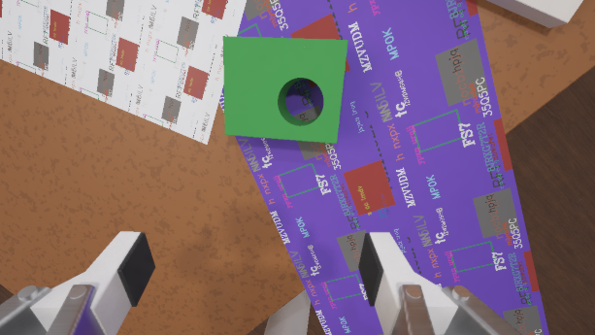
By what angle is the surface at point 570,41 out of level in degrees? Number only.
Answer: 0
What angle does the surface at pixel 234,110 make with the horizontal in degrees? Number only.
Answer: 0
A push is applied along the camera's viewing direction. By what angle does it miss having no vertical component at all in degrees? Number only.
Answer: 74
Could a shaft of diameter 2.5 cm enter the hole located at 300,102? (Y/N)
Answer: Y
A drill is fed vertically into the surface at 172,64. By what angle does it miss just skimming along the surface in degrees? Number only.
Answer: 90
